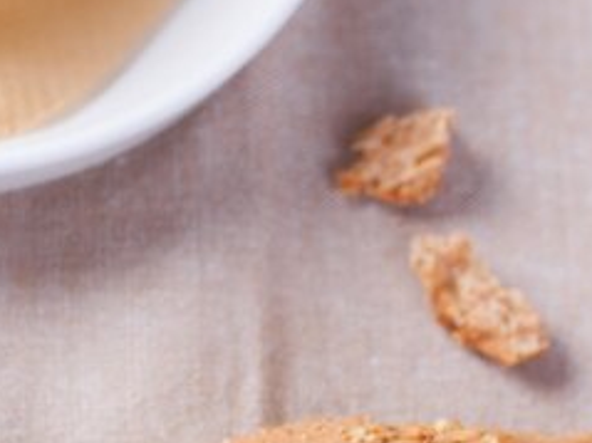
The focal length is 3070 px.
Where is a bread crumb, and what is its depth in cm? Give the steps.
Position in the image: (476, 303)
Edges: (414, 238), (533, 357)
Apparent size = sqrt((533 - 414)**2 + (357 - 238)**2) = 168 px
Actual size ~ 2.4 cm
Distance = focal length * actual size / apparent size = 3070 * 2.4 / 168 = 43.9 cm
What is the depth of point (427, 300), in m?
0.437
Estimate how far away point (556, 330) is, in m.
0.439
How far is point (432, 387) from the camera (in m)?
0.434
